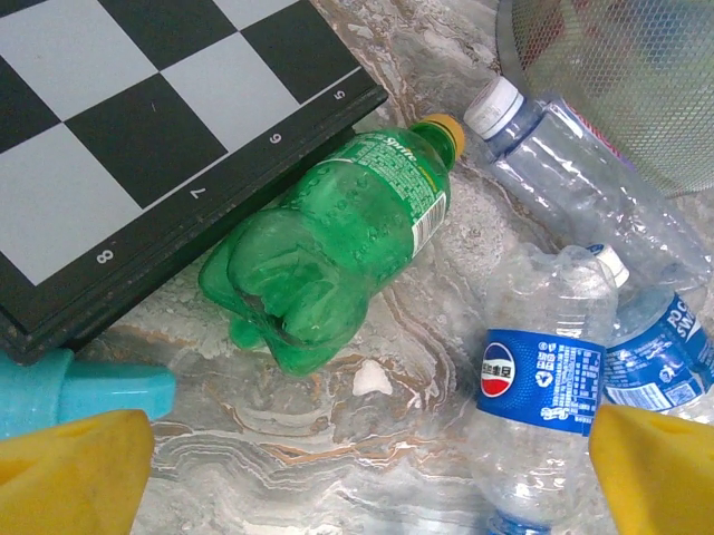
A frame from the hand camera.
the teal stick located at (x=78, y=392) offset left or right of the jaws:
left: 4 in
tool-frame planar TCP move to the white cap located at (x=495, y=108):
right: 3 in, then up: 2 in
end effector tip to the green bottle located at (x=346, y=229) distance:
3 in
lens-to-teal stick located at (x=78, y=392) distance:
6 in
